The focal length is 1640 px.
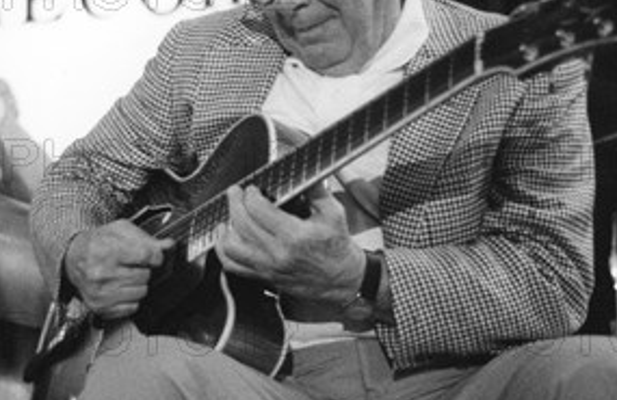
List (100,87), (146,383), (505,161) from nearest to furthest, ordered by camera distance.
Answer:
(146,383)
(505,161)
(100,87)

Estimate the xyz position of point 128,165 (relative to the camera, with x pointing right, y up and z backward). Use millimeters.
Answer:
(-284, 55, -2580)

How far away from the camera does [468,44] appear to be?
6.72ft

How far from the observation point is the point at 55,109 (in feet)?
12.6

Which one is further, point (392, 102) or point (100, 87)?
point (100, 87)

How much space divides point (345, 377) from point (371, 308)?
149 millimetres

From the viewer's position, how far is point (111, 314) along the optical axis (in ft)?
7.55

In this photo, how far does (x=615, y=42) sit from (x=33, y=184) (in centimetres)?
196

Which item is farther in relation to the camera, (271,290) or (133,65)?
(133,65)

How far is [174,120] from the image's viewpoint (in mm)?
2569

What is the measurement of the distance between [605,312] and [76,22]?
1.42 metres

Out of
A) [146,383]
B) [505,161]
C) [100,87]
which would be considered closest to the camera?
[146,383]

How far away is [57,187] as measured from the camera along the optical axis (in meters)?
2.57

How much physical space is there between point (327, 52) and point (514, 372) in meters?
0.68

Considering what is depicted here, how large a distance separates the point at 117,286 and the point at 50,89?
1673mm

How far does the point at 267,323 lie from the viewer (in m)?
2.25

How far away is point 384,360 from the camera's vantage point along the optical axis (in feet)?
7.56

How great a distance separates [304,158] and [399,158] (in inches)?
7.9

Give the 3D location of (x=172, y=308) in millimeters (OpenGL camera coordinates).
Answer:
(-193, -153, -2308)

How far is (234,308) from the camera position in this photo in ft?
7.34

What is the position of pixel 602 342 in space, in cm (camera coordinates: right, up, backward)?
(35, -17, -200)

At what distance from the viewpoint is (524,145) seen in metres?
2.30
